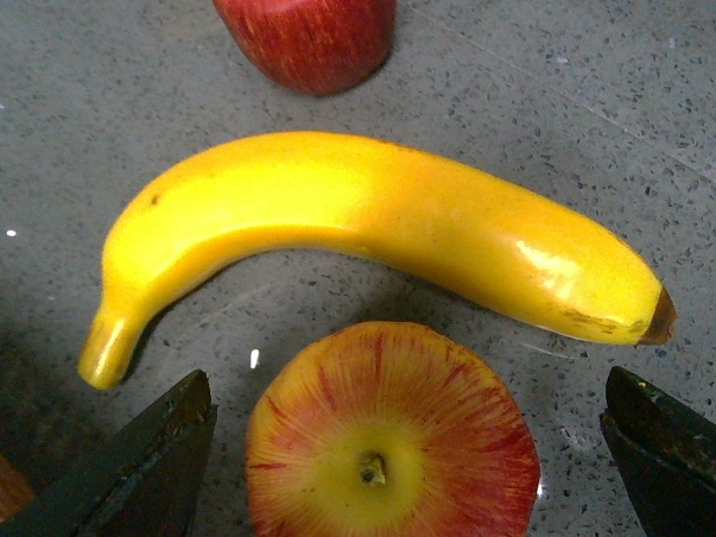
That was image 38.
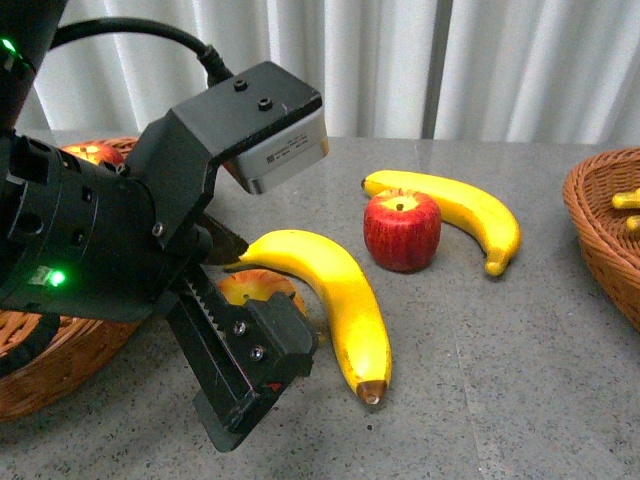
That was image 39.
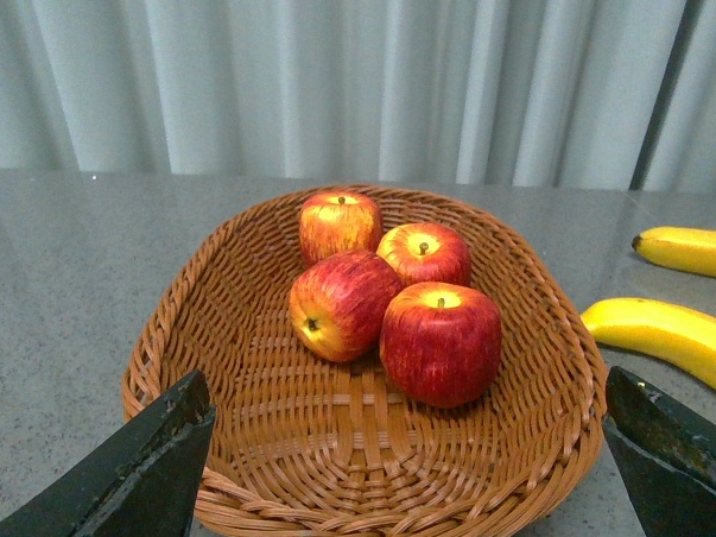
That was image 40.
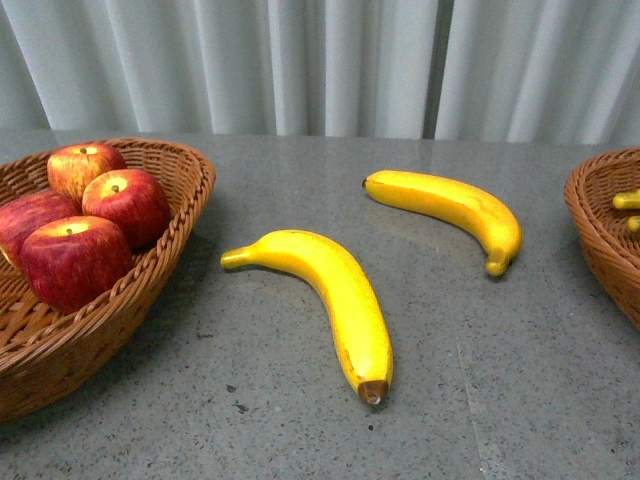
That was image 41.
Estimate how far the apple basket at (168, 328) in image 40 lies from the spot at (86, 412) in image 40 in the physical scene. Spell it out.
Nine centimetres
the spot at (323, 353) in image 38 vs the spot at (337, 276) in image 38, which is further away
The spot at (337, 276) in image 38
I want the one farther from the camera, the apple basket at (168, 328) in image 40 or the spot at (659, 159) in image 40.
The spot at (659, 159) in image 40
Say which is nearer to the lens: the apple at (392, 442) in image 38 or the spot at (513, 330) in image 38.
The apple at (392, 442) in image 38
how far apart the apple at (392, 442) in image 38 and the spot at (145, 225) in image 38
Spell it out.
Eleven centimetres
